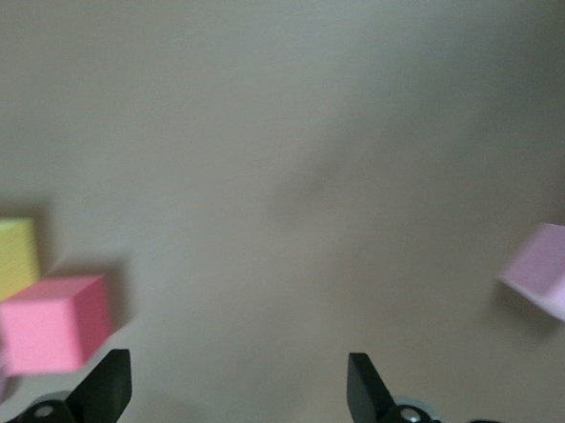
**Question:** What's the forward offset of the pale pink cube at (x=538, y=270) from the fingertips along the tool axis? Measure in cm. Leave out the unit.
**Answer:** 14.3

**Question:** Work out whether, in its camera frame, the gripper shifts up or down to point straight at the pale pink cube at (x=538, y=270).
**Answer:** up

